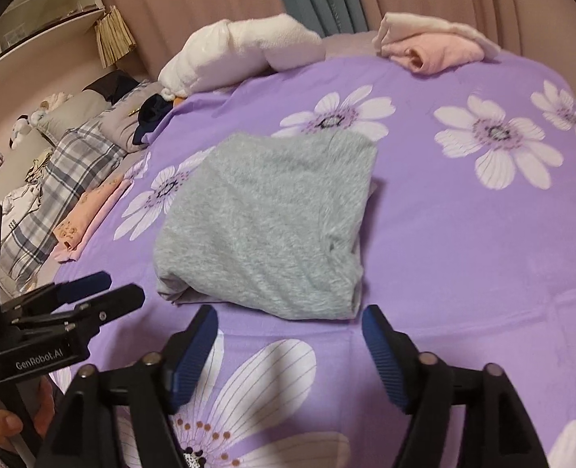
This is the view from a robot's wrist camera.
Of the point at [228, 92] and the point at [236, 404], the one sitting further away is the point at [228, 92].
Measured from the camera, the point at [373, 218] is 0.223 m away.
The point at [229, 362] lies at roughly 0.172 m from the camera.
